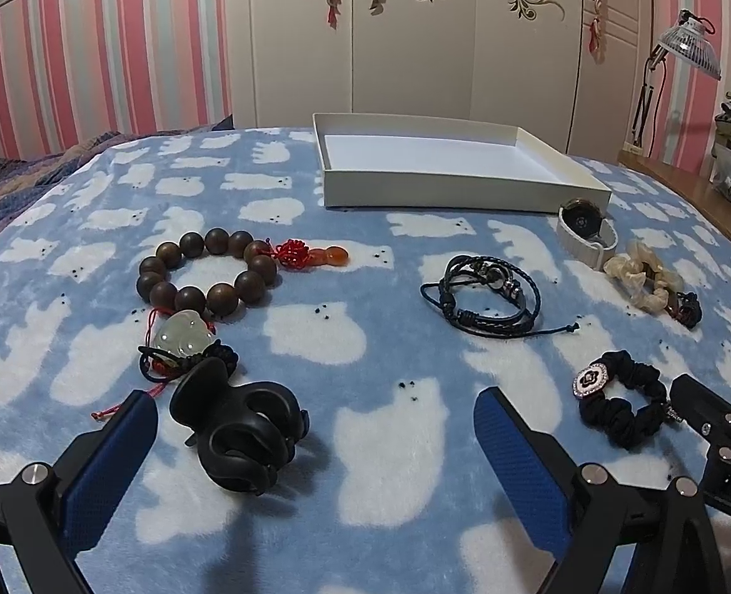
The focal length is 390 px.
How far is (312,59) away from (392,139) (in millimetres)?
745

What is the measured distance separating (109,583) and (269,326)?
0.528 feet

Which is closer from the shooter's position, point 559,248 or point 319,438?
point 319,438

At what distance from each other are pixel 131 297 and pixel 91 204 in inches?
7.79

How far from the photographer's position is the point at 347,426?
169 mm

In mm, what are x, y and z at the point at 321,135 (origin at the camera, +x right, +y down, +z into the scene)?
(-58, -227, 508)

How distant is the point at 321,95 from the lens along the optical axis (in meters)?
1.105

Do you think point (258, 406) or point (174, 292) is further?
point (174, 292)

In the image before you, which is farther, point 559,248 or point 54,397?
point 559,248

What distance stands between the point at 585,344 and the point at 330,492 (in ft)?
0.595

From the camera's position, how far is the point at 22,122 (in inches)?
55.51

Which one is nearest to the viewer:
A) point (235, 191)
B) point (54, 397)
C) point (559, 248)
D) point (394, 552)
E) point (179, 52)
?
point (394, 552)

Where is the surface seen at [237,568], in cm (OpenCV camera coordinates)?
(-4.3, 10.1, 11.2)

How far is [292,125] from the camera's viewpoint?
116.0 centimetres

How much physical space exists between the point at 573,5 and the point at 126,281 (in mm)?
1488

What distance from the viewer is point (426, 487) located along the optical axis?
147 millimetres

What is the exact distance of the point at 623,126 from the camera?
1160 millimetres

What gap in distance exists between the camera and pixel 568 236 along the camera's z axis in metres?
0.310

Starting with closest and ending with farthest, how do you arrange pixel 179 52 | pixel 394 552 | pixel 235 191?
pixel 394 552 < pixel 235 191 < pixel 179 52

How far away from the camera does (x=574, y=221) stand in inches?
13.27

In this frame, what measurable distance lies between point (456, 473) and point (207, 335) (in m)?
0.138

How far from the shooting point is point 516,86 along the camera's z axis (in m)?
1.097

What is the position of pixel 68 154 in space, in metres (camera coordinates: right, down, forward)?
(-1.166, -0.572, 1.127)
